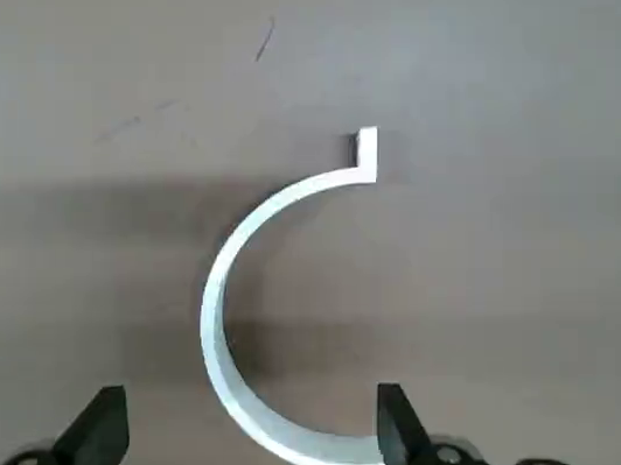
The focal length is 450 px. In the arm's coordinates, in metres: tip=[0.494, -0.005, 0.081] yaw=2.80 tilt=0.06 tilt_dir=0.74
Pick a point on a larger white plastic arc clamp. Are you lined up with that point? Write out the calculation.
Larger white plastic arc clamp: at (323, 452)
Spot straight below the gripper: (268, 313)
Offset right in the image ~ 0.028 m
Offset up in the image ~ -0.072 m
Image right, in the arm's axes = (cos(yaw), sin(yaw)) = (cos(2.80), sin(2.80)) = (-0.942, 0.335)
Image up, in the arm's axes = (-sin(yaw), cos(yaw)) = (-0.335, -0.942)
Move = offset right * image right + offset up * image up = 0.028 * (-0.942, 0.335) + (-0.072) * (-0.335, -0.942) = (-0.002, 0.077) m
Target = tip + move = (0.494, -0.005) + (-0.002, 0.077) = (0.492, 0.072) m
Length of the move = sqrt((-0.002)**2 + 0.077**2) = 0.077 m
Lined up (within 0.02 m)? 0.077 >= 0.02, so no
